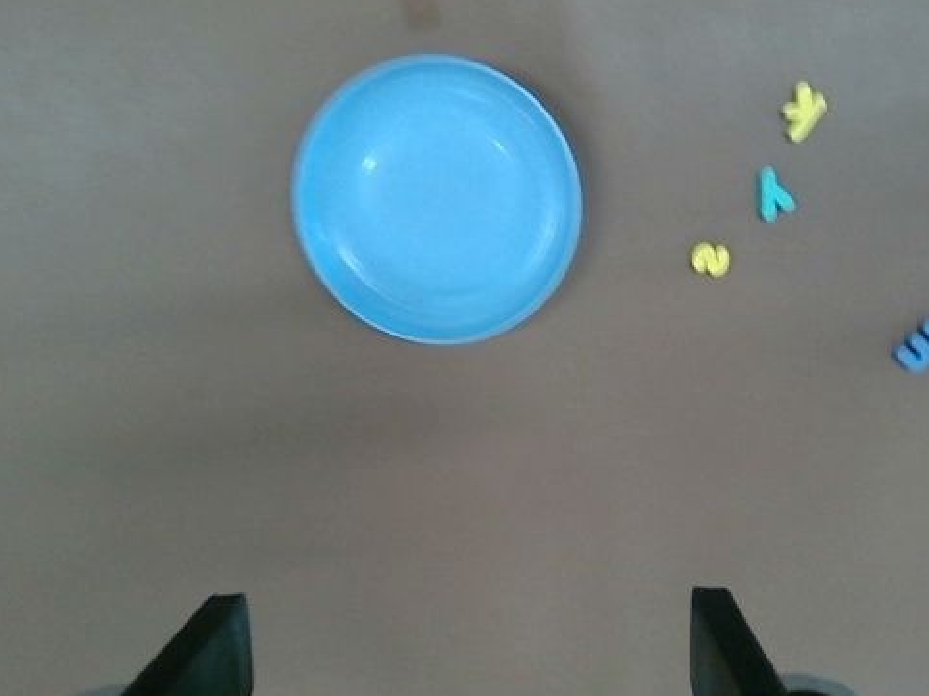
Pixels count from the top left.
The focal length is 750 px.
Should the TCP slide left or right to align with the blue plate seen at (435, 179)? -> left
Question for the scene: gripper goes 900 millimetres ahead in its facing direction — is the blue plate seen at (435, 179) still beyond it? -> no
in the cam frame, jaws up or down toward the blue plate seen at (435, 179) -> up
